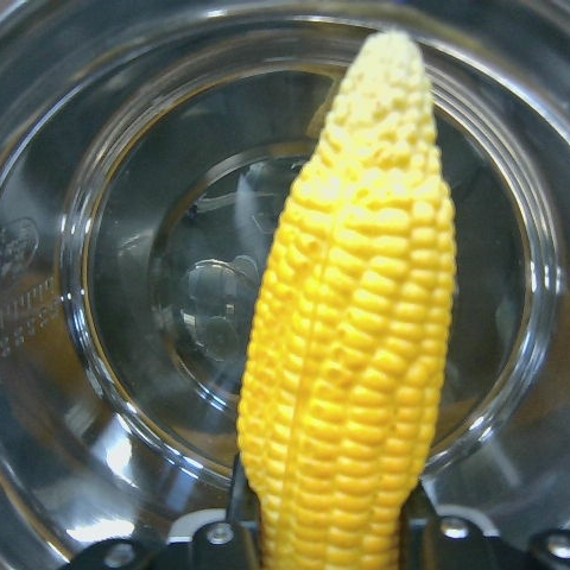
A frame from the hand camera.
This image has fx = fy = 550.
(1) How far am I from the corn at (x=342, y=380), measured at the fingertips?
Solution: 0.062 meters from the fingertips.
